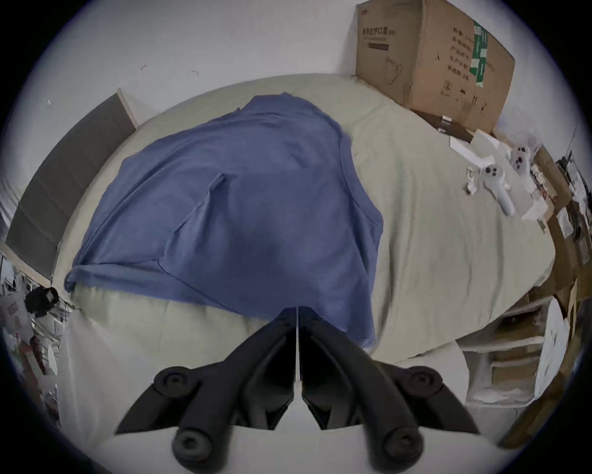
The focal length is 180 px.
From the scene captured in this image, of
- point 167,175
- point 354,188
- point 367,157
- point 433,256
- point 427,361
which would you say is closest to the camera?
point 427,361

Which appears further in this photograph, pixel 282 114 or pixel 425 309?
pixel 282 114

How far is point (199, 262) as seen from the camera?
0.170 meters

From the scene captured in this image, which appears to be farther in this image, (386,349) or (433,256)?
(433,256)

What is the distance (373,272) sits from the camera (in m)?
0.155

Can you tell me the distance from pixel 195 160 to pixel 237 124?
143 millimetres

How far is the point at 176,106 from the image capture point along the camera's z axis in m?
0.688

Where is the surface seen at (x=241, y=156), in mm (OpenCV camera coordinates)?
(-91, -135, 264)

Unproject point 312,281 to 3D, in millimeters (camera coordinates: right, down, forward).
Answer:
(15, 40, 155)

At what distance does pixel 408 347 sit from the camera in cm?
11.7

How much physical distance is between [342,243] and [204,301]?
150 millimetres

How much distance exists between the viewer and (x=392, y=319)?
0.432ft

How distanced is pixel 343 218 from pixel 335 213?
1.1cm

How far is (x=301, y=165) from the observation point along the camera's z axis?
23.8cm

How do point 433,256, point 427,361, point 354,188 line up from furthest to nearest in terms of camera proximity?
1. point 354,188
2. point 433,256
3. point 427,361

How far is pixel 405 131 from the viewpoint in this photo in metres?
0.294

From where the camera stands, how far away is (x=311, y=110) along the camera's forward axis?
349mm

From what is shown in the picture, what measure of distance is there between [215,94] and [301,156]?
30.96 inches

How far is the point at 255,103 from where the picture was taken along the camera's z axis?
1.357ft

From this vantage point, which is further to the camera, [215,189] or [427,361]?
[215,189]

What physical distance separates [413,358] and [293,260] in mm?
154

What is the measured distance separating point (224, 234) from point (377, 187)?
0.199m

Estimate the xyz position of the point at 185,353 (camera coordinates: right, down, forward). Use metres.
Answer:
(-0.108, 0.113, 0.124)
